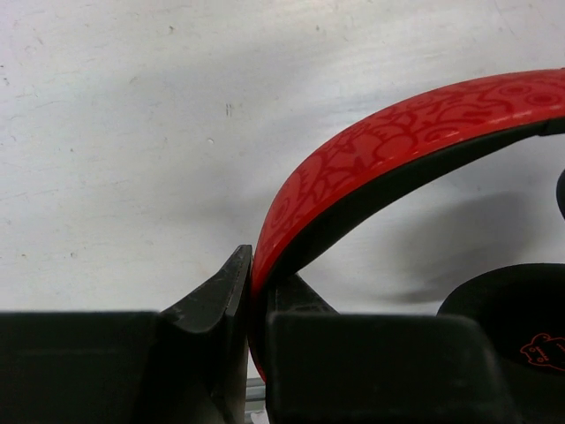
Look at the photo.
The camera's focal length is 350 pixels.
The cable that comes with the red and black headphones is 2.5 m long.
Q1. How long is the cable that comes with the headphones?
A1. 2.5 m

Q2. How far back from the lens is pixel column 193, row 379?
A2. 54 millimetres

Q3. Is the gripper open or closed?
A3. The gripper appears to be closed on the red band.

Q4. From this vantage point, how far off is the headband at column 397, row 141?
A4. 84 millimetres

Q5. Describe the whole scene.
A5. A dark gripper at the bottom of the view is holding a glossy red curved band with a black inner side, which looks like the headband of a pair of headphones. A black rounded part with a small red outline drawing is at the lower right. Behind them is a pale, scuffed flat surface with soft shadows.

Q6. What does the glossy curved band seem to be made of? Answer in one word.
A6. Plastic

